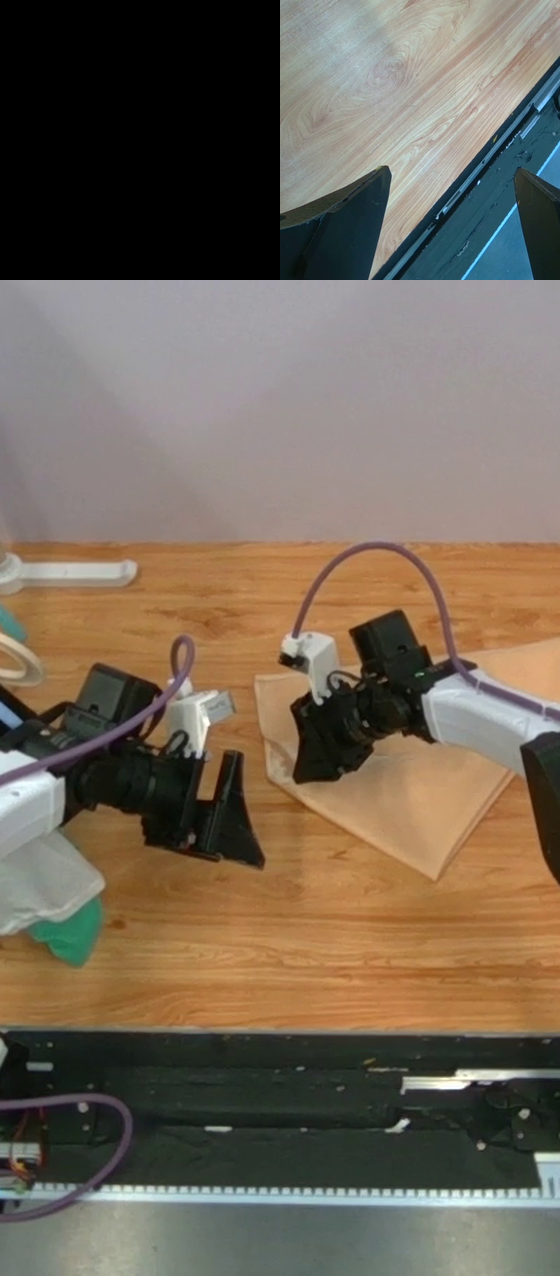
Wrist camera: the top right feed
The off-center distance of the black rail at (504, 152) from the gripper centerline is 0.08 metres to the right.
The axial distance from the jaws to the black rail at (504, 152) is 0.16 metres.
